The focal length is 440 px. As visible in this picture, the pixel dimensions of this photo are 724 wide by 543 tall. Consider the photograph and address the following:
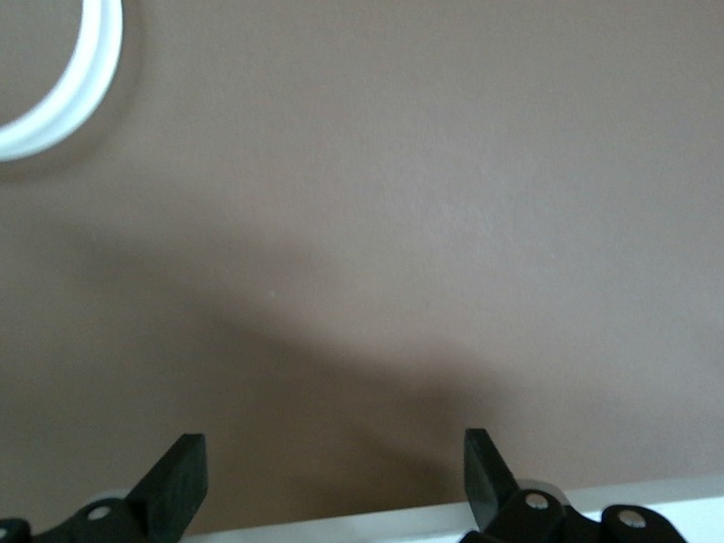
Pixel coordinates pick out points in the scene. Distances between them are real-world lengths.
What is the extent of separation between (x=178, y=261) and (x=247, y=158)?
0.07 m

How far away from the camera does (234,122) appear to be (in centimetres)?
23.9

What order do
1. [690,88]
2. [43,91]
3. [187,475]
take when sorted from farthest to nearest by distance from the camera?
1. [690,88]
2. [43,91]
3. [187,475]

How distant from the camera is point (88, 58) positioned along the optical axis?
0.694ft

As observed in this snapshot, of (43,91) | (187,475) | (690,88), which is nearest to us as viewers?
(187,475)

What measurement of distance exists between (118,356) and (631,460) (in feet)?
1.13

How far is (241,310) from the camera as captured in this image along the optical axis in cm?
25.7

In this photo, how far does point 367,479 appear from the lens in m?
0.28

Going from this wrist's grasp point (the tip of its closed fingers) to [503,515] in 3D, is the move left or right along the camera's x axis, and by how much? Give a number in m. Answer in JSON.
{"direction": "right", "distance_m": 0.042}

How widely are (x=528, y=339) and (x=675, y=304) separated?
104 millimetres

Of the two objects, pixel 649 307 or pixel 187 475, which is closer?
pixel 187 475

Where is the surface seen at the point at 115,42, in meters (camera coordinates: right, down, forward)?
(-0.126, -0.118, 0.219)

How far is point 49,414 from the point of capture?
10.03 inches

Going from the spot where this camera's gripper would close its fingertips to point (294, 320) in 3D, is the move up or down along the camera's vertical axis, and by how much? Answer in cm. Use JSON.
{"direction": "up", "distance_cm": 3.6}

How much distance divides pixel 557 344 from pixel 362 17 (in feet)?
0.75

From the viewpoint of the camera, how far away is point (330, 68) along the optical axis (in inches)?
9.46

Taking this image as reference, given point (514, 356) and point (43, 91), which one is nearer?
point (43, 91)

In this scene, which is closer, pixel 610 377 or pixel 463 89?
pixel 463 89

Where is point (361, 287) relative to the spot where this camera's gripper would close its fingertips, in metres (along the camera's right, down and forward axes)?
(0.008, -0.055, 0.099)

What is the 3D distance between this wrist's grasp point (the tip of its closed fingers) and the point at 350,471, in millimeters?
134

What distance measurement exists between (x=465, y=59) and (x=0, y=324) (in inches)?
11.85

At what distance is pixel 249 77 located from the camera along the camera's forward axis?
0.24m

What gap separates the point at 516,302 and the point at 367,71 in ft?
0.54

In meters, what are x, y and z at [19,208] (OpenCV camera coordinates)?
(-0.186, -0.036, 0.234)

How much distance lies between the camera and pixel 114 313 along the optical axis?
0.25m

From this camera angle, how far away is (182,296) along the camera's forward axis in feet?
0.83

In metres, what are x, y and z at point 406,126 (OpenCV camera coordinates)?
(0.024, -0.086, 0.250)
